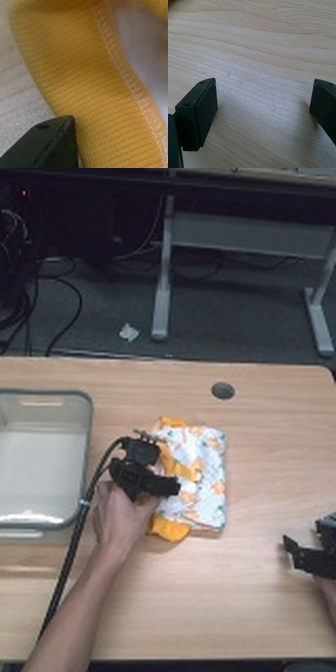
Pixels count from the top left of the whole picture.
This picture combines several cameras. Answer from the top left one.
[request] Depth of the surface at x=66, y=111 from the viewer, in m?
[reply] 0.098 m
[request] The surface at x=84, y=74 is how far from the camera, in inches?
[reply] 4.1 in
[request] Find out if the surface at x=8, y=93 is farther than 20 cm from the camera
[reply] no
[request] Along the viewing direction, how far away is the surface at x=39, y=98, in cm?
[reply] 12.2 cm
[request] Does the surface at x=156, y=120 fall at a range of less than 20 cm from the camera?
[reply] yes
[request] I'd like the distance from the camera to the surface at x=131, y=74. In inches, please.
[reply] 4.1 in
